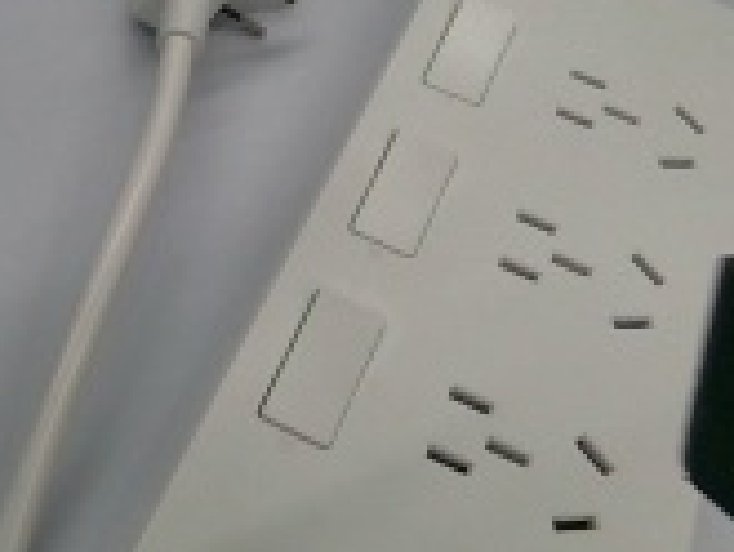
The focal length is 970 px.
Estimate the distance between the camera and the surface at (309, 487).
Roughly 16.4 cm
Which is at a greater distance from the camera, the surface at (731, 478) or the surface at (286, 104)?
The surface at (286, 104)
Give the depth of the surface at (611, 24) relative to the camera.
Roughly 23.9 cm
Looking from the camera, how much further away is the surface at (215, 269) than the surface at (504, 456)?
Roughly 3.5 cm
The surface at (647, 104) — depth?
Roughly 22.8 cm
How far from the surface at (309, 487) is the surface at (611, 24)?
Roughly 13.7 cm
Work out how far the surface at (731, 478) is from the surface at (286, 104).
Roughly 16.1 cm
